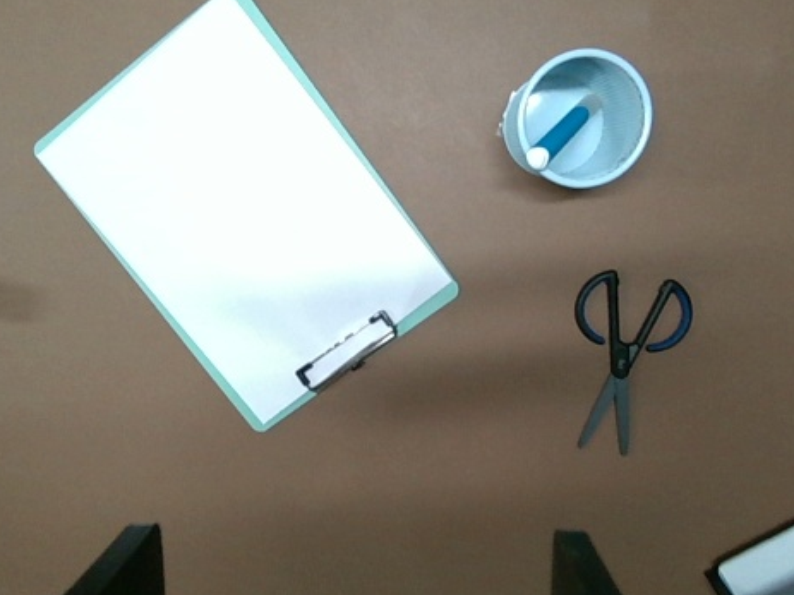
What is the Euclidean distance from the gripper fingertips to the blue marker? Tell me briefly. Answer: 15.7 in away.
